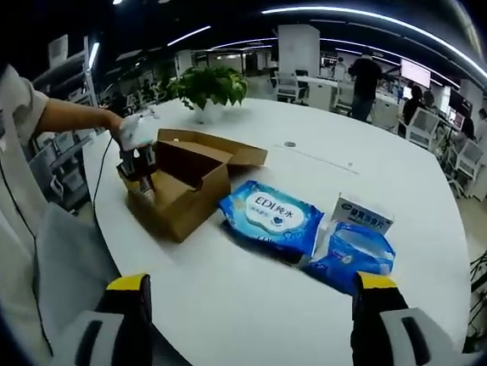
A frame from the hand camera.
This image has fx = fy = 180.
Question: Would it be accurate to say the blue wipes pack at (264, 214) is farther from the camera than the potted plant?
Answer: no

Question: Subtracting the camera distance of the potted plant from that of the blue wipes pack, is the result positive or negative?
Answer: negative

Question: Moving sideways at a steady speed, the white carton at (350, 210) would exit the picture slowest by heading which way, right or left?
Answer: left

